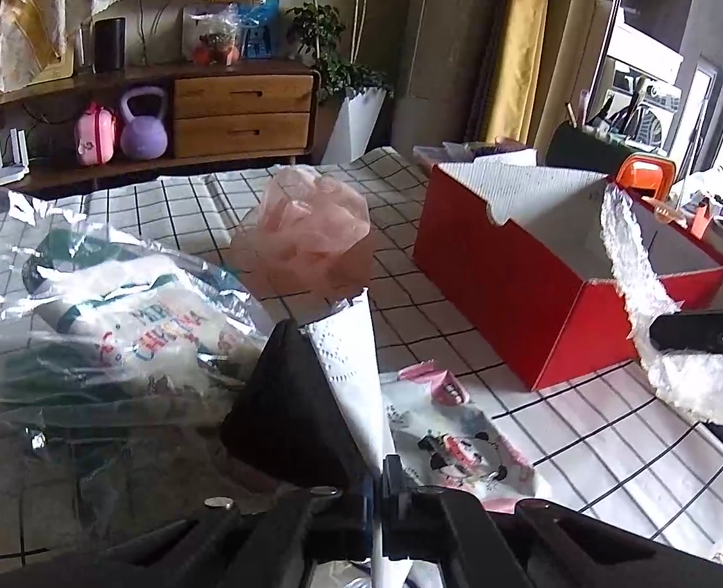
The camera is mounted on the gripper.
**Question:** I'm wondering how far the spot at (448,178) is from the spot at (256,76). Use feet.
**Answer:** 4 feet.

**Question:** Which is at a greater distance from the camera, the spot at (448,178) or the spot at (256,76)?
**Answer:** The spot at (256,76).

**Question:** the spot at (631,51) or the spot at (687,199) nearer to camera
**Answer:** The spot at (631,51).

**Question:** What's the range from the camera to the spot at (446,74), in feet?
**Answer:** 5 feet.

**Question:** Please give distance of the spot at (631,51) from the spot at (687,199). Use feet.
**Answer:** 4 feet.

